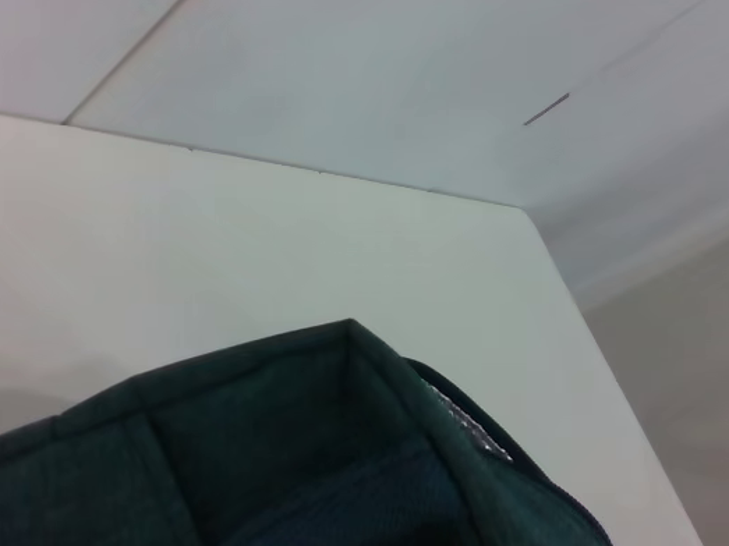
* **3D distance between point (604, 440) and point (612, 99):** 12.3in
* **depth at point (604, 440):** 31.6in
* **range point (382, 282) to point (510, 400):** 6.3in
